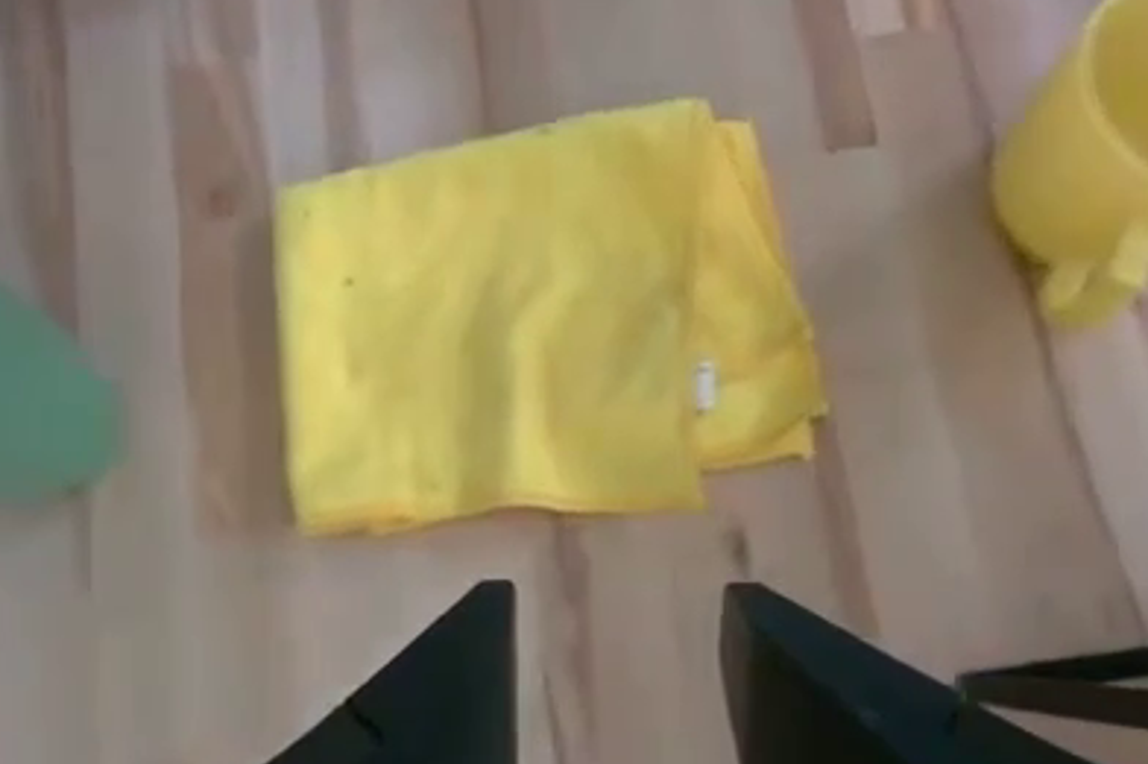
Question: How wide does the yellow cloth at (528, 270) measure?
Answer: 210 millimeters.

Question: How far does the camera sit from the yellow cloth at (528, 270)?
Answer: 393 millimeters.

